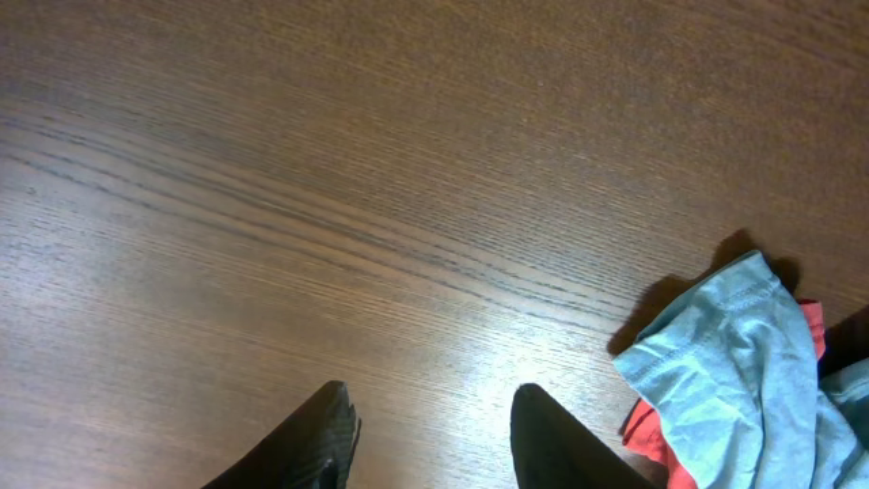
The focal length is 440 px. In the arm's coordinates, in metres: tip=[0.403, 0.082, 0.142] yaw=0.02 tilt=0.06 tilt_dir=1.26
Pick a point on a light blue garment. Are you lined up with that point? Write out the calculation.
Light blue garment: pixel (720, 364)
Where the gripper would land: (427, 205)
Error right in the image: about 0.159 m
Error up in the image: about -0.081 m
Image right, in the arm's axes = (cos(yaw), sin(yaw)) = (cos(0.02), sin(0.02)) = (1.000, 0.020)
Image up, in the arm's axes = (-sin(yaw), cos(yaw)) = (-0.020, 1.000)
Move = error right * image right + error up * image up = 0.159 * (1.000, 0.020) + (-0.081) * (-0.020, 1.000) = (0.161, -0.078) m
Goal = tip + move = (0.403, 0.082) + (0.161, -0.078) = (0.564, 0.004) m
Length of the move = sqrt(0.161^2 + (-0.078)^2) = 0.179 m
Lined up (within 0.02 m)? 0.179 >= 0.02, so no
